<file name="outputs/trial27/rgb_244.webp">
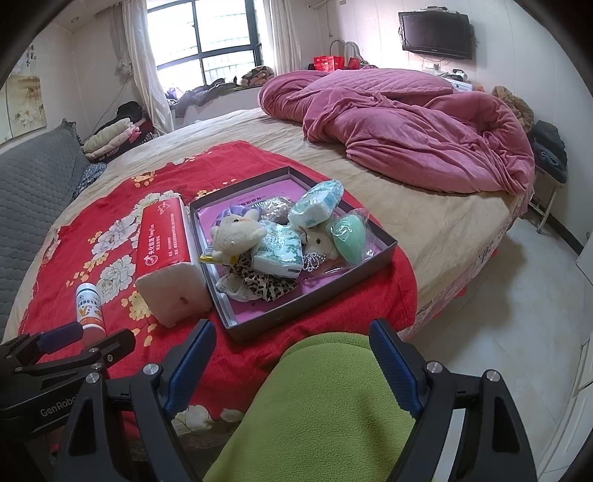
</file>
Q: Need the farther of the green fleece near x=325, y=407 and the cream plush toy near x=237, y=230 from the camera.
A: The cream plush toy
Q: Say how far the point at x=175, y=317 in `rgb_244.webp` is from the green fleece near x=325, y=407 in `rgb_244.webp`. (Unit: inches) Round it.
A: 8 inches
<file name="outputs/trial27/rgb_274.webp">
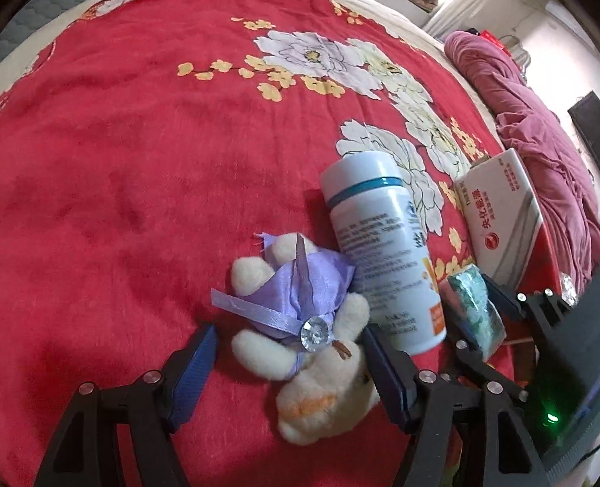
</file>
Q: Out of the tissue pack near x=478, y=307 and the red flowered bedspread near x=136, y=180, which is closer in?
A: The red flowered bedspread
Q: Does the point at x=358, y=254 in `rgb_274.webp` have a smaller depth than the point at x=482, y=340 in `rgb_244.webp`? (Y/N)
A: Y
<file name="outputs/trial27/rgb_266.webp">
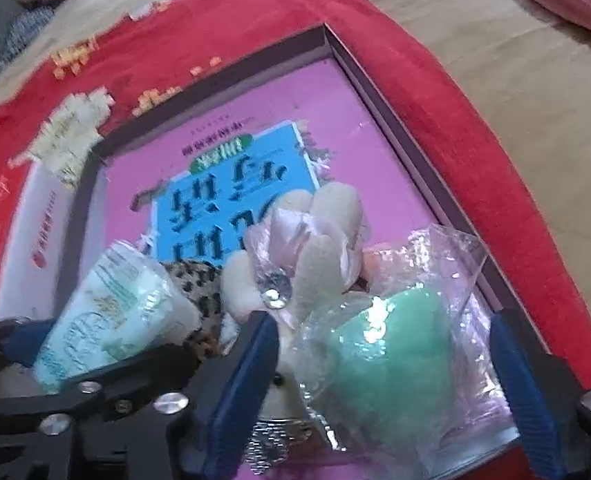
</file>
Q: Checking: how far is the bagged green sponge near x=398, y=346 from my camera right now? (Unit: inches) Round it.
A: 5 inches
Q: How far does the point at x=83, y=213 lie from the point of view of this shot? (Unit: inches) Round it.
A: 12 inches
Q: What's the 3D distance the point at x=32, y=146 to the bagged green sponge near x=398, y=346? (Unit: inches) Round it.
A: 22 inches
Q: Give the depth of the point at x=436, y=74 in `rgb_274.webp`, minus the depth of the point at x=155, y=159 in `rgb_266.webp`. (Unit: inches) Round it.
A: 4 inches
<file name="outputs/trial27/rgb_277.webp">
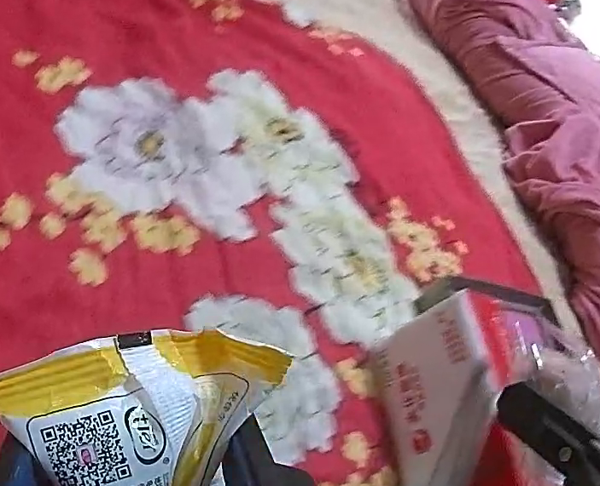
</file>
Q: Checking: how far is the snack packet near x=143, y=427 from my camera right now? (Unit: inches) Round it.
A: 4 inches
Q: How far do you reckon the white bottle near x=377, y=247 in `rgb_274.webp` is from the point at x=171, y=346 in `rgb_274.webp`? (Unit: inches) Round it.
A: 4 inches
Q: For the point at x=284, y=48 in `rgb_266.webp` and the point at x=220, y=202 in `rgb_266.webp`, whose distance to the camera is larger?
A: The point at x=284, y=48 in `rgb_266.webp`
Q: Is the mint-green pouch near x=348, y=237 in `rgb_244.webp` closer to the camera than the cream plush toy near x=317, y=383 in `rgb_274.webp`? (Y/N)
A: N
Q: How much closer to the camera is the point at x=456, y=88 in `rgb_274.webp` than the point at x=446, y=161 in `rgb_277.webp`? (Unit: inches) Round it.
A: 10 inches
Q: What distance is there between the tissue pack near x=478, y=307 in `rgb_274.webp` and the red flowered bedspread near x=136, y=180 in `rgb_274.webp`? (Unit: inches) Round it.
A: 9 inches
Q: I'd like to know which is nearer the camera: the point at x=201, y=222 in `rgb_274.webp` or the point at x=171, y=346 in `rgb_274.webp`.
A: The point at x=171, y=346 in `rgb_274.webp`
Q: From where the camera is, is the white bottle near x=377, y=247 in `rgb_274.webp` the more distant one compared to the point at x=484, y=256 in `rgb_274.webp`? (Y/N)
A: N
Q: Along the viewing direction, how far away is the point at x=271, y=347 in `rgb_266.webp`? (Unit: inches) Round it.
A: 5 inches
